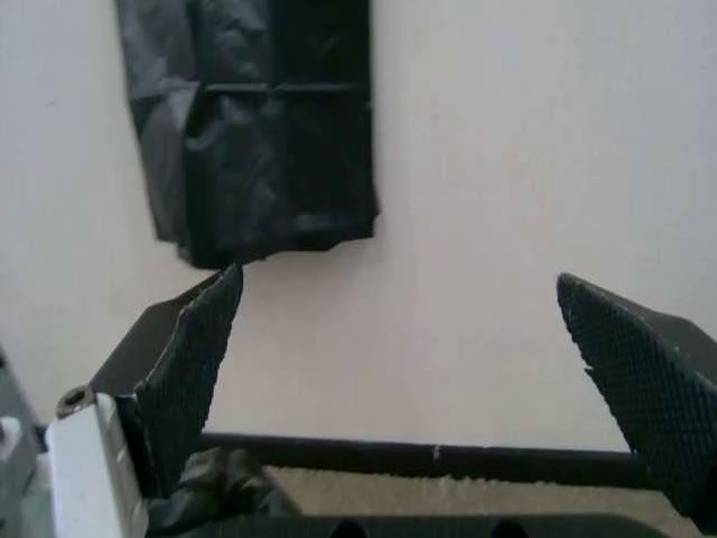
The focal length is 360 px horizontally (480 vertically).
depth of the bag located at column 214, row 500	316 mm
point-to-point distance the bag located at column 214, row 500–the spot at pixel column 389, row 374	307 mm
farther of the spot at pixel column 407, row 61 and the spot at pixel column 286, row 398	the spot at pixel column 286, row 398
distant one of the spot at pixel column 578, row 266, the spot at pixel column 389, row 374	the spot at pixel column 389, row 374
